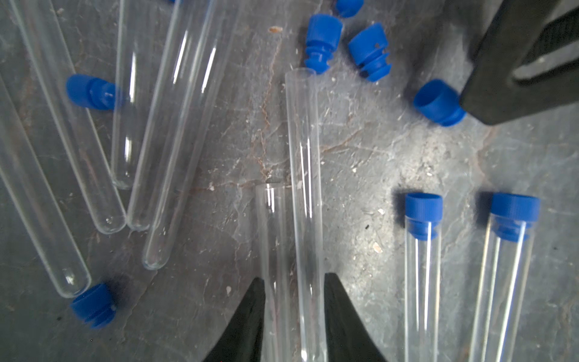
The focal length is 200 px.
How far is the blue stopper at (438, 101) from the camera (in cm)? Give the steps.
Actual span ≈ 2.2 cm
Opposite edges: (421, 88), (461, 119)
Span in the image = √((461 - 421)² + (119 - 88)²) = 51 px
Distance from the camera = focal length × actual span / span in the image = 200 × 2.2 / 51 = 8.6 cm
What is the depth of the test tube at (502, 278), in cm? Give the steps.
Actual span ≈ 2.3 cm
Opposite edges: (480, 275), (525, 283)
Span in the image = √((525 - 480)² + (283 - 275)²) = 46 px
Distance from the camera = focal length × actual span / span in the image = 200 × 2.3 / 46 = 10.0 cm
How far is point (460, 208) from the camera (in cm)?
10.5
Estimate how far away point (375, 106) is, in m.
0.10
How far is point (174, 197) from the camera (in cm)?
11.4
